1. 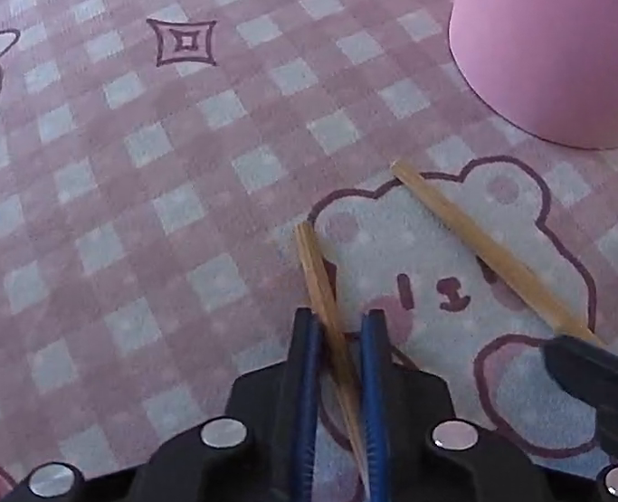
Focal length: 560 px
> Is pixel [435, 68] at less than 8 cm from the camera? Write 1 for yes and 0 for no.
0
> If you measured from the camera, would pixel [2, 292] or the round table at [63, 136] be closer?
Pixel [2, 292].
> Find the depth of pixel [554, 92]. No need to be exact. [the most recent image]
Approx. 14 cm.
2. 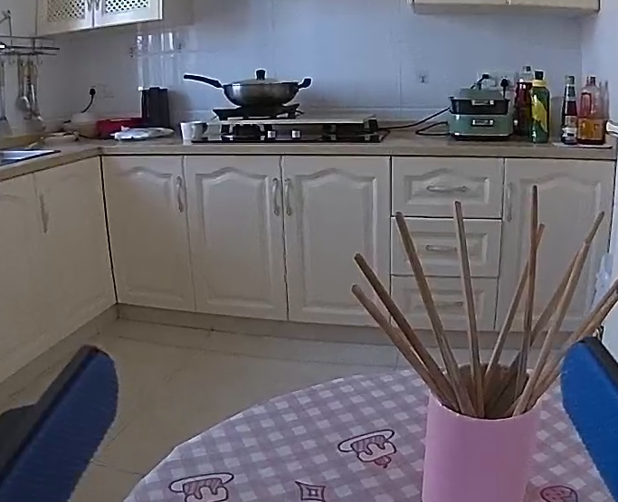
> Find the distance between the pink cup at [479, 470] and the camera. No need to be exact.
Approx. 35 cm.
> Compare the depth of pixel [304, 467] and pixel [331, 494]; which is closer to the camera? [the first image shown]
Pixel [304, 467].
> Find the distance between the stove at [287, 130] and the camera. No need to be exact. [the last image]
Approx. 213 cm.
